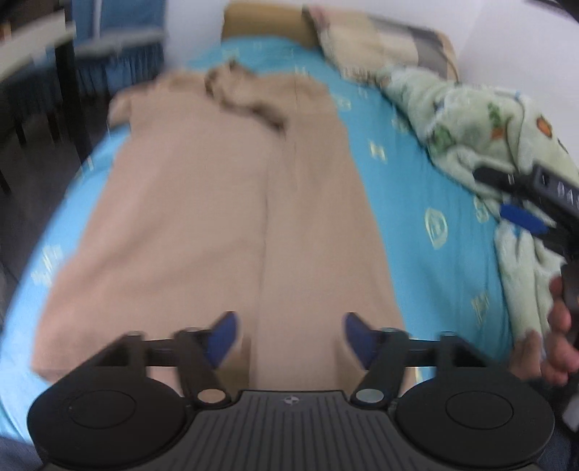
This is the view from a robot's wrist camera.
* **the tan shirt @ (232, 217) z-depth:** 27.8 centimetres.
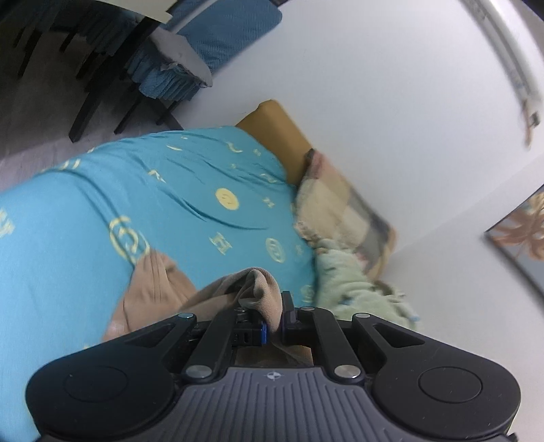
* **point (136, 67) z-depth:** 75.1 centimetres.
